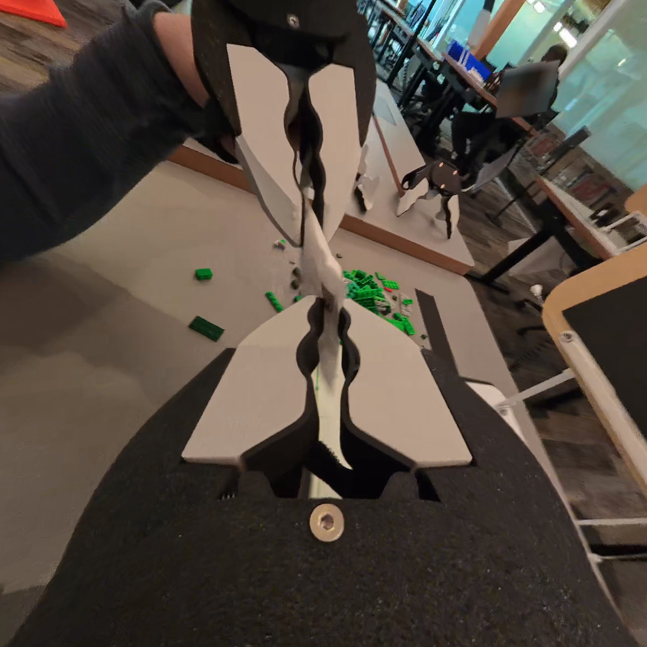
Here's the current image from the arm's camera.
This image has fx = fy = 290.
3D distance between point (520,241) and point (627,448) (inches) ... 102.7
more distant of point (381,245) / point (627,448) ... point (381,245)
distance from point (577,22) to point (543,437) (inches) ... 237.3
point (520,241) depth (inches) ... 92.1
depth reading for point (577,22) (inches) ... 158.6
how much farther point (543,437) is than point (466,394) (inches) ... 58.8
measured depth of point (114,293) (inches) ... 11.6
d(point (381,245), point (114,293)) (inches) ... 17.6
